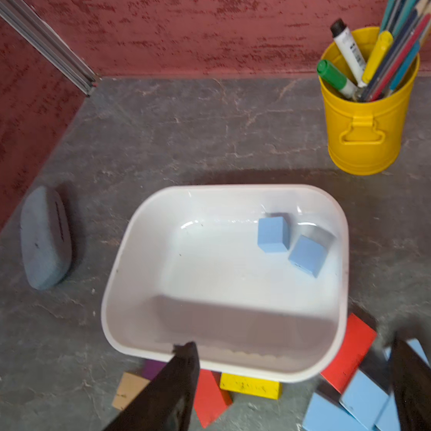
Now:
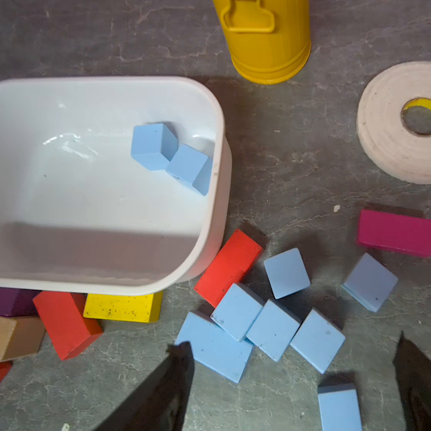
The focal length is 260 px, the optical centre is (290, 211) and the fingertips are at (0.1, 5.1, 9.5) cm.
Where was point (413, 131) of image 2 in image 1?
out of view
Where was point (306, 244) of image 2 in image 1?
[416, 331]
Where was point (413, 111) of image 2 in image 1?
out of view
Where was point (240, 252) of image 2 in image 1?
[358, 336]
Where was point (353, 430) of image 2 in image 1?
out of view
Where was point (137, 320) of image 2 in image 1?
[267, 396]
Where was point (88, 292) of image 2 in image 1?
[241, 373]
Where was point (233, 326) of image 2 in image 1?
[362, 413]
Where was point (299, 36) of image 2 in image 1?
[397, 140]
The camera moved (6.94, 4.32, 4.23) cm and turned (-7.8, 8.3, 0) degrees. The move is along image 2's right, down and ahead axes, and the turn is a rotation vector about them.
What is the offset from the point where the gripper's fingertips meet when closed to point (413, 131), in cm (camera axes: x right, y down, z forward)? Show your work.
In image 1: out of view, so can't triangulate
Depth ≈ 24.6 cm
Right of the camera ≈ 11.6 cm
Down from the camera ≈ -7.1 cm
Offset = (right, down, depth) - fingertips = (11.6, -7.1, 24.6) - (0.1, 5.1, 9.5) = (11.5, -12.2, 15.1) cm
Between the fingers? no
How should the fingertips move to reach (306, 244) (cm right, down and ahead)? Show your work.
In image 1: (416, 331)
Lens distortion: small
Without the rotation = (416, 331) rotated by (7.8, -8.3, 0) degrees = (367, 285)
Parallax in x = 367 - 306 = 61 px
Pixels from centre = 367 - 290 = 77 px
Depth = (focal length × move right - pixels from centre × move ahead) / parallax = (260 × 6.94 - 77 × 4.23) / 61 = (1804.4 - 325.71) / 61 = 1478.69 / 61 = 24.2 cm
Right of the camera ≈ 1.5 cm
Down from the camera ≈ 2.8 cm
Offset = (right, down, depth) - fingertips = (1.5, 2.8, 24.2) - (0.1, 5.1, 9.5) = (1.4, -2.3, 14.7) cm
Between the fingers? no
